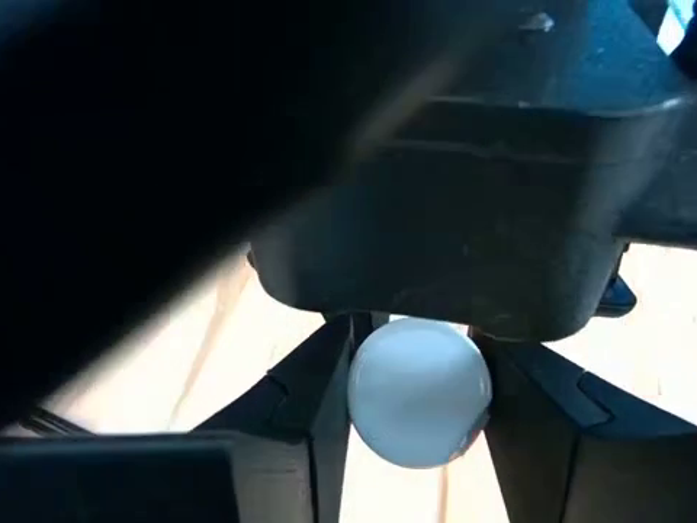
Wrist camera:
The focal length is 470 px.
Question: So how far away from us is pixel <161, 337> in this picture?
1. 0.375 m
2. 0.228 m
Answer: 1

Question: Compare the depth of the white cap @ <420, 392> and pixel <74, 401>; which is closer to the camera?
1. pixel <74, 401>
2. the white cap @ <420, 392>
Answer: 2

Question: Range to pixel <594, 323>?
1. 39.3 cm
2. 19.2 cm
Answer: 1

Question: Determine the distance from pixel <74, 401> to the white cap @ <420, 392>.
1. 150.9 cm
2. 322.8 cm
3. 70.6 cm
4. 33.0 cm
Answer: 4

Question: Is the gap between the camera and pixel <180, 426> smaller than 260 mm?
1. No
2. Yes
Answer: 1

